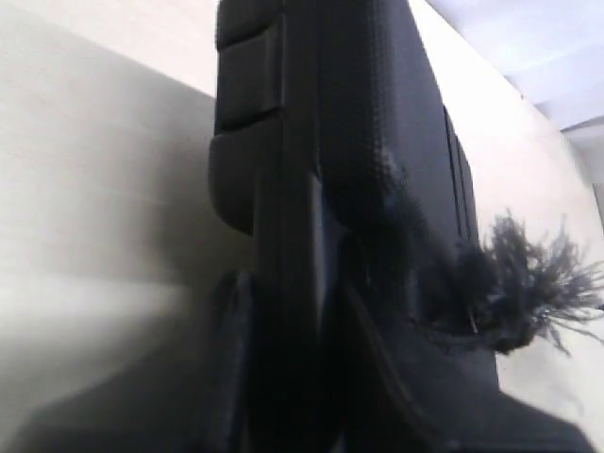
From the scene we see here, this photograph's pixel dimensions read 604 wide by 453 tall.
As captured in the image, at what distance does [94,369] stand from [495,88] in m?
0.620

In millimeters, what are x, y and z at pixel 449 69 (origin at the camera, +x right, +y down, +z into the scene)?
(163, -149, 510)

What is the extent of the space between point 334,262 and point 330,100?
0.037 metres

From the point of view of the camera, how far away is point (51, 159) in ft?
0.562

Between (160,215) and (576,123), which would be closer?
(160,215)

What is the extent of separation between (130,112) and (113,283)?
7.3 centimetres

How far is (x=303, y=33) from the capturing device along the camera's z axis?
114mm

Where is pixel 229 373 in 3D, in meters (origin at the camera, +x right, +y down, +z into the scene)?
(-0.012, 0.028, 0.077)

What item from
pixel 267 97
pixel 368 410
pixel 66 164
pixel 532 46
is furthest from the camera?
pixel 532 46

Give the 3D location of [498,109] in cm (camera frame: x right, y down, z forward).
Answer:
(26.4, -12.8, 62.3)

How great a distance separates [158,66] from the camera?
0.217 meters

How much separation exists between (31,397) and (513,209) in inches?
21.75

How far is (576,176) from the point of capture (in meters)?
0.939

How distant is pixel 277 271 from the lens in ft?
0.333

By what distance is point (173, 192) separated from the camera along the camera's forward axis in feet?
0.680

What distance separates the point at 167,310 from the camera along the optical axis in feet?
0.629

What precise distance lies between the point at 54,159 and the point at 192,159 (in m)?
0.062

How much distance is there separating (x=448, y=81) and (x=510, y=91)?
251 mm

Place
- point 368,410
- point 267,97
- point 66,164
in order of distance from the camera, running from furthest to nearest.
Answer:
point 66,164, point 267,97, point 368,410

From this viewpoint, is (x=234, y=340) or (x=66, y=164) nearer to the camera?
(x=234, y=340)

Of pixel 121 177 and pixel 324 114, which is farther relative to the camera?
pixel 121 177

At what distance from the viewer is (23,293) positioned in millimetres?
155

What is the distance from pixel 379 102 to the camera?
4.09 inches
